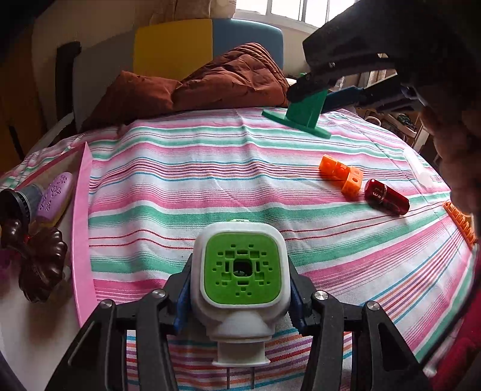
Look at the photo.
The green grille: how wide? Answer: roughly 3.6 centimetres
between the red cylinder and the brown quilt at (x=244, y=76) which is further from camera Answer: The brown quilt, by depth.
